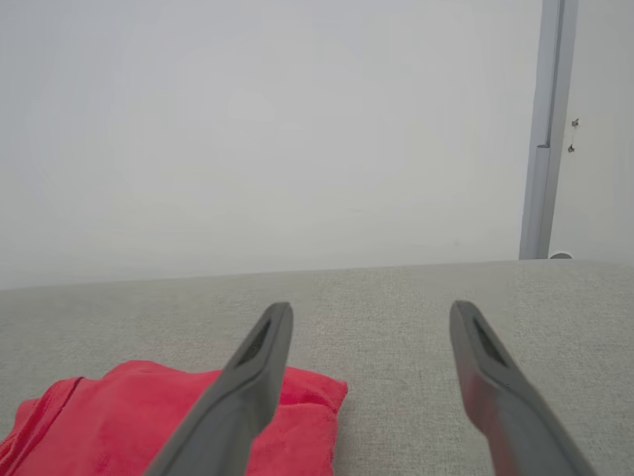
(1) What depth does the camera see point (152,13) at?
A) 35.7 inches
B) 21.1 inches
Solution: B
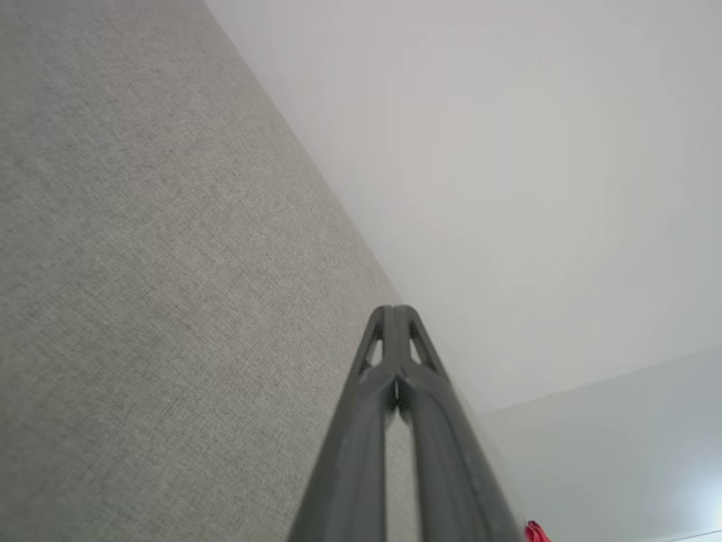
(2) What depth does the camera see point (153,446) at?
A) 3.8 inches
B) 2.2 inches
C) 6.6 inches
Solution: C
